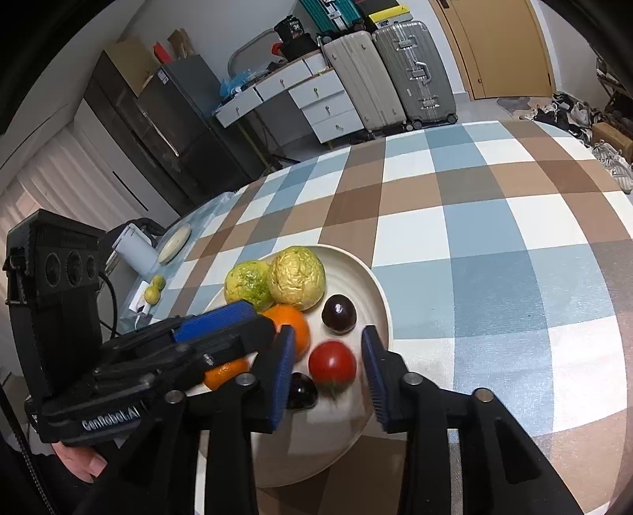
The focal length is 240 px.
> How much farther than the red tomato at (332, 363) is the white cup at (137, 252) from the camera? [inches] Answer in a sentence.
Measured from the camera, the white cup at (137, 252) sits behind the red tomato at (332, 363) by 28.3 inches.
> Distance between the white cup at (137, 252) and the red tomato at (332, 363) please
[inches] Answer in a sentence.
In the real scene, the white cup at (137, 252) and the red tomato at (332, 363) are separated by 44.6 inches, point to point.
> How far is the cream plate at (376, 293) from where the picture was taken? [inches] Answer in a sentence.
The z-distance from the camera to the cream plate at (376, 293) is 6.0 inches.
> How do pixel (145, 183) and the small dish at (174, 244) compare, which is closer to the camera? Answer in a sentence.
Looking at pixel (145, 183) and the small dish at (174, 244), what sits nearer the lens is the small dish at (174, 244).
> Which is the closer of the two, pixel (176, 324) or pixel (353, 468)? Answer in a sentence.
Of pixel (176, 324) and pixel (353, 468), nearest the camera position is pixel (353, 468).
